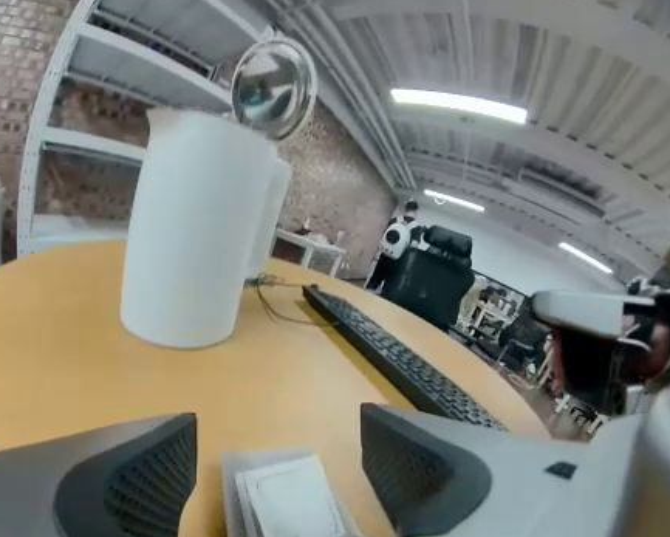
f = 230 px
Could you check which is nearer to the camera, the spot at pixel (458, 236) or the teapot?
Answer:
The teapot.
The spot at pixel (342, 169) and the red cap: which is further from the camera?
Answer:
The camera can't see the red cap from here.
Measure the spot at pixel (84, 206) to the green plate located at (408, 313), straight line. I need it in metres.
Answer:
The camera can't see the green plate from here.
The spot at pixel (242, 206) closer than the spot at pixel (429, 375)? (yes/no)
Answer:
Yes.
